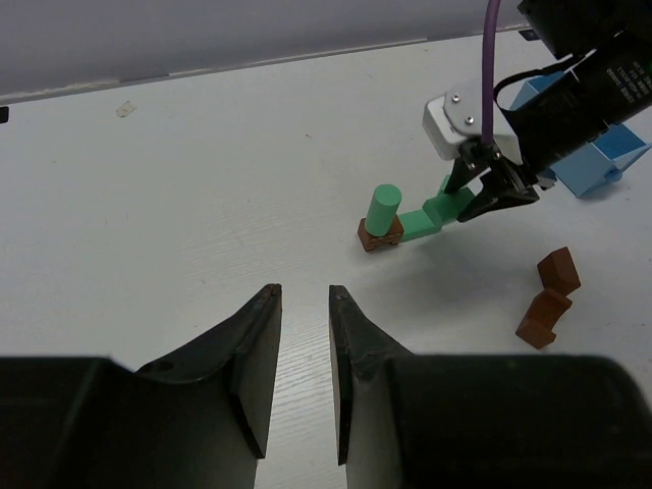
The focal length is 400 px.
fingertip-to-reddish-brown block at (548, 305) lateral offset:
Right: 26 cm.
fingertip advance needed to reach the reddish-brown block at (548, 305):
15 cm.
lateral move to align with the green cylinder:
Right: 7 cm.
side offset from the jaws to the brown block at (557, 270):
Right: 28 cm.
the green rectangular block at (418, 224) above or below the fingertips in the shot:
Above.
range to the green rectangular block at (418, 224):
47 cm.
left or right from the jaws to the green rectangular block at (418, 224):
Right.
